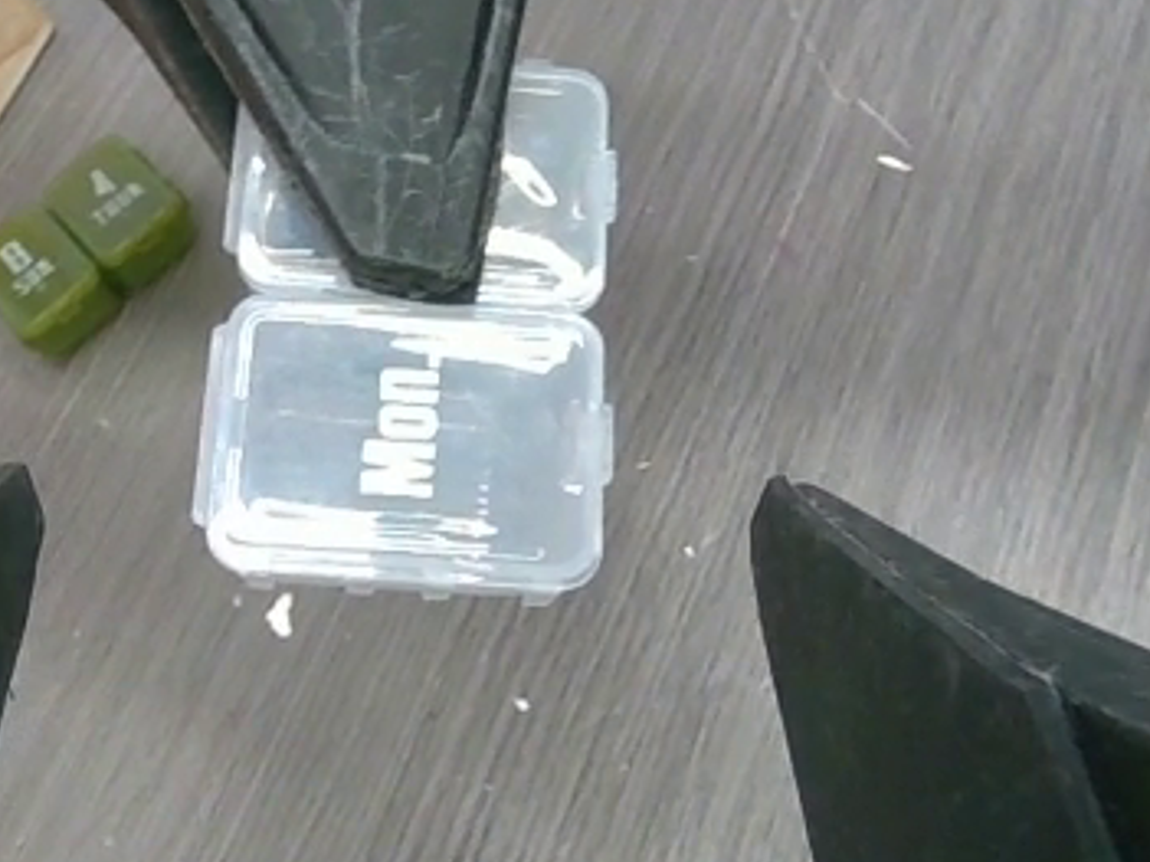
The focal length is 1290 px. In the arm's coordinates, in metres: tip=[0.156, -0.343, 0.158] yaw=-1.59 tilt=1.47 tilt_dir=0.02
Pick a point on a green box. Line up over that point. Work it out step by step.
Green box: at (34, 273)
Where the gripper would land: (390, 498)
Offset right in the picture: about -0.143 m
Offset up in the picture: about 0.142 m
Picture right, in the arm's axes = (cos(yaw), sin(yaw)) = (cos(-1.59), sin(-1.59)) = (-0.019, -1.000)
Picture up, in the arm's axes = (-sin(yaw), cos(yaw)) = (1.000, -0.019)
Move = offset right * picture right + offset up * picture up = -0.143 * (-0.019, -1.000) + 0.142 * (1.000, -0.019) = (0.145, 0.140) m
Goal = tip + move = (0.156, -0.343) + (0.145, 0.140) = (0.301, -0.203) m
Length of the move = sqrt(0.145^2 + 0.140^2) = 0.202 m
Lined up before moving (within 0.02 m)? 0.202 >= 0.02, so no
